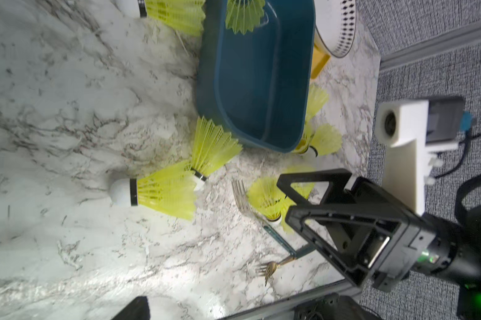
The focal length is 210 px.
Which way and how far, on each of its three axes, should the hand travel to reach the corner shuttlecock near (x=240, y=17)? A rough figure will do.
Right 0 centimeters / up 16 centimeters / forward 29 centimeters
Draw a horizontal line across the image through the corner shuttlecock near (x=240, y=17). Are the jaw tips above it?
No
